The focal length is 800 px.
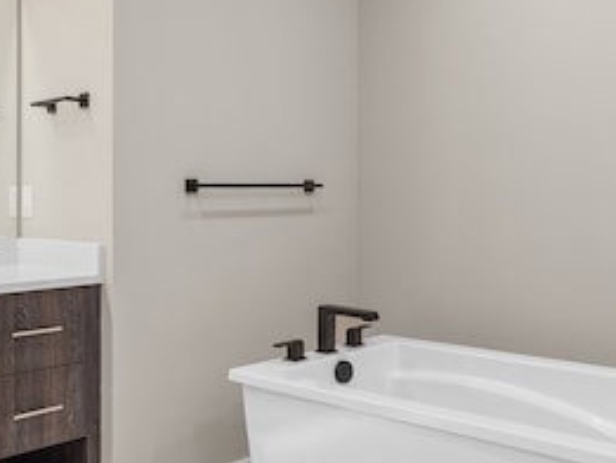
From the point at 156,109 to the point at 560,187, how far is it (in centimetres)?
148

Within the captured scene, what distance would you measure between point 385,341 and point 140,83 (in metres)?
1.29

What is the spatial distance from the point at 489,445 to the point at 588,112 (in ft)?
4.71

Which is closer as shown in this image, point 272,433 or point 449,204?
point 272,433

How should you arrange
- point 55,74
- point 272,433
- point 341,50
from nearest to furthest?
point 272,433 → point 55,74 → point 341,50

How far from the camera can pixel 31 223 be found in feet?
10.2

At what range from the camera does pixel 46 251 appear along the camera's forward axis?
3005 millimetres

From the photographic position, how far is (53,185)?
9.87 ft

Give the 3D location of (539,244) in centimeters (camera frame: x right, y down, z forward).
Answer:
(88, 5, 297)

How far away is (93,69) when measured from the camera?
285cm

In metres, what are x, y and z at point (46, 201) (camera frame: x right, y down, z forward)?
(-0.95, -0.10, 3.04)

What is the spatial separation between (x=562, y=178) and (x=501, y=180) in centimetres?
27

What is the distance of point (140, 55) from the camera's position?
2.85 meters

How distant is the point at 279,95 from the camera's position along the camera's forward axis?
332cm

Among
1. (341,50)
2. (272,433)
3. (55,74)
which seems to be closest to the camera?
(272,433)

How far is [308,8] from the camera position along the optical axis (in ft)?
11.3

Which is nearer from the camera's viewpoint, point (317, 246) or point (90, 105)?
point (90, 105)

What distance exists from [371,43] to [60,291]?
1751mm

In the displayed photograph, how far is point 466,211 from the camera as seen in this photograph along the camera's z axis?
10.6 feet

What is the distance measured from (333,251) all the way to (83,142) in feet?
3.90

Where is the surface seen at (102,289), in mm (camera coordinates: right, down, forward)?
(-691, 204, 2801)

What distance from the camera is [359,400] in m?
2.22
